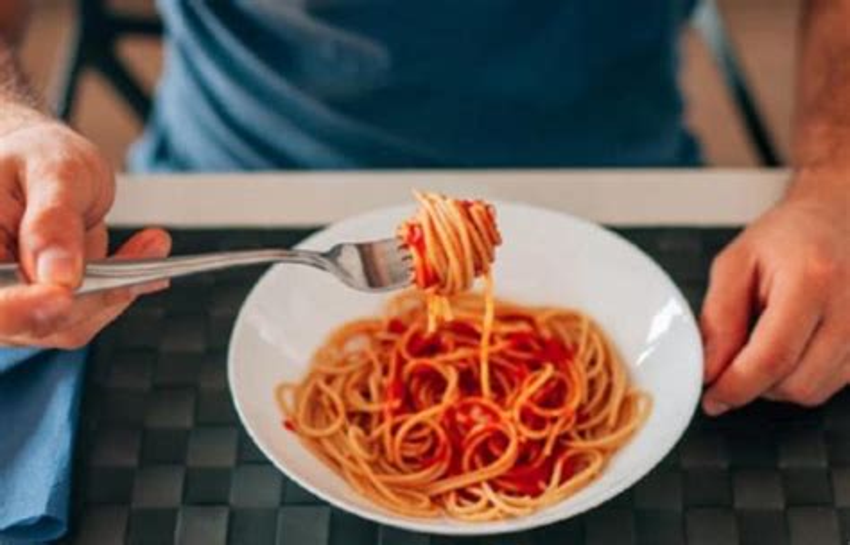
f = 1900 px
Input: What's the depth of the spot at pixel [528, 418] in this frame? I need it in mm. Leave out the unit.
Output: 975
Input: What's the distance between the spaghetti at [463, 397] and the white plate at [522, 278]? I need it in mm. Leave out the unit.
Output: 81
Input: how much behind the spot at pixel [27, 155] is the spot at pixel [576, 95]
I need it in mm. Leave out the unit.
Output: 282
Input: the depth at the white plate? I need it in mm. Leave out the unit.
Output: 1031
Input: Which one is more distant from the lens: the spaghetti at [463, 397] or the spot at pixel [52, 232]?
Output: spaghetti at [463, 397]
